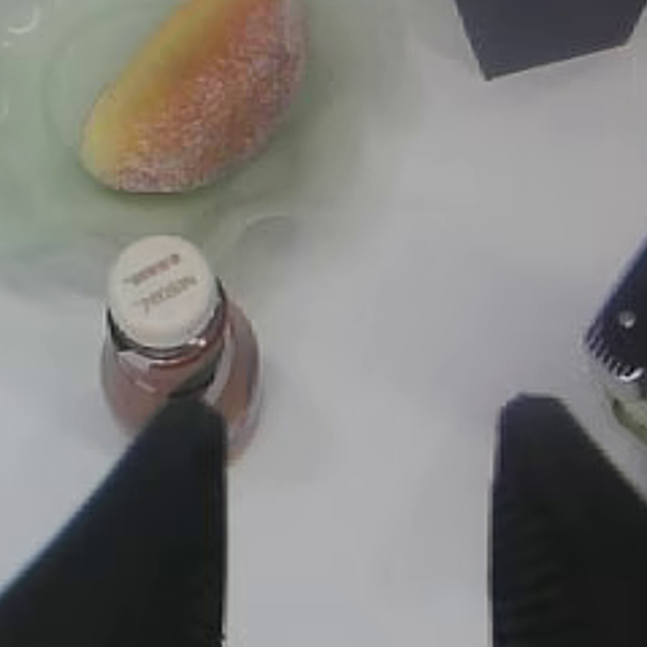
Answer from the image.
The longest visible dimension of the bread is 10.9 cm.
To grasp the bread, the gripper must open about 6.4 cm.
